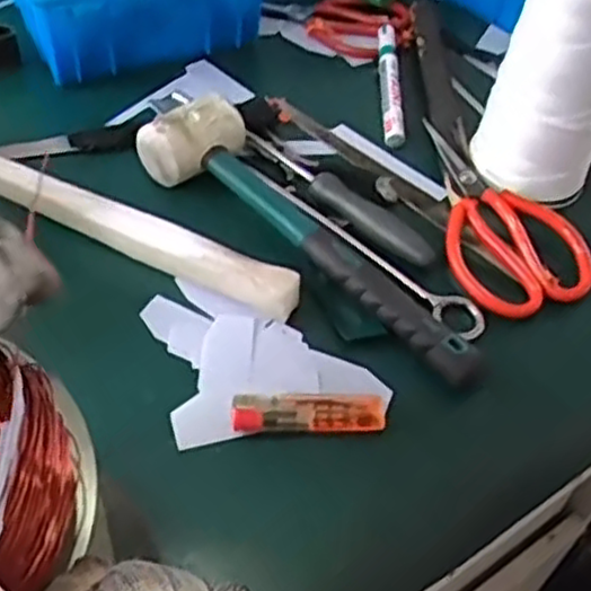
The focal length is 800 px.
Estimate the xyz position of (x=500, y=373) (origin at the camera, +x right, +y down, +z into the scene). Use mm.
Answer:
(137, 53, 540)

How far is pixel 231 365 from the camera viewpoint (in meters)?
0.476

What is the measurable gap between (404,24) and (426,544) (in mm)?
440

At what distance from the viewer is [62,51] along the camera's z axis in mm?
627

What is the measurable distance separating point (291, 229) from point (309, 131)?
0.424 feet

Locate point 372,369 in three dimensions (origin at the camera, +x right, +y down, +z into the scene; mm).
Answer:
(48, 46, 494)

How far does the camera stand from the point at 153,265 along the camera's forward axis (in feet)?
1.713

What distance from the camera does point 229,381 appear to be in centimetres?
46.8

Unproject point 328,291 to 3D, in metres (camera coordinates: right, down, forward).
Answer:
(0.021, -0.002, 0.516)

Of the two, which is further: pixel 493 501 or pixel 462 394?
pixel 493 501

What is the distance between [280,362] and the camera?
485 mm

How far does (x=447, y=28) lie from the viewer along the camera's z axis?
2.421ft

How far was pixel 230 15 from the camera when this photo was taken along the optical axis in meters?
0.673

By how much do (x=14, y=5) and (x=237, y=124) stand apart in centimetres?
26.5

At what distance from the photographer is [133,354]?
0.485m

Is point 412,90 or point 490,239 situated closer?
point 490,239

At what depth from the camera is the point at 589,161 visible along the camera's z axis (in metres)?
0.574

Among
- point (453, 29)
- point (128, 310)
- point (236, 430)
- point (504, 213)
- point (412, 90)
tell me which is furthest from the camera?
point (453, 29)

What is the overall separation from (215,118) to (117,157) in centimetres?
8.5

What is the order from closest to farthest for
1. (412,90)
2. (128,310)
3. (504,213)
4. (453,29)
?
(128,310) < (504,213) < (412,90) < (453,29)

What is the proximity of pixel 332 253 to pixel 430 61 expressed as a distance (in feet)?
0.785

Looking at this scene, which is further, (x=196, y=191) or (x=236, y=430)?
(x=196, y=191)

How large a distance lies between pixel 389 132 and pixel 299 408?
25.9 centimetres
